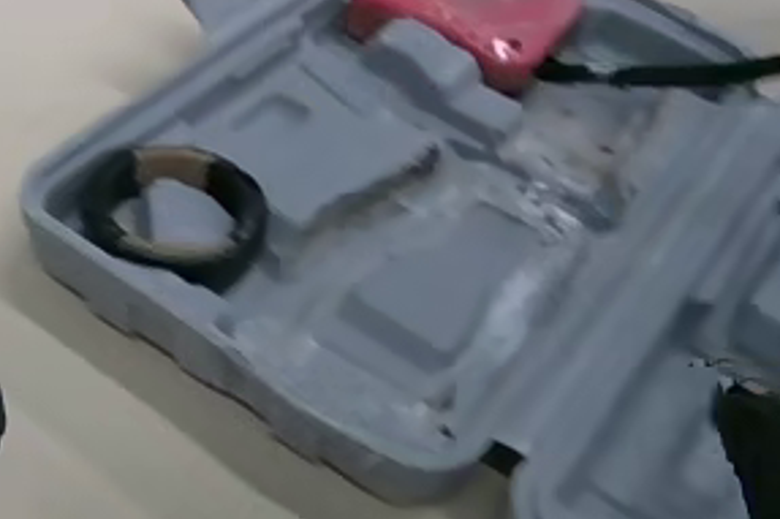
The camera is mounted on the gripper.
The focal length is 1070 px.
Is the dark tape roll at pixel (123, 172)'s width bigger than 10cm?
nope
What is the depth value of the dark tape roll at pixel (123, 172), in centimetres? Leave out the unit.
25
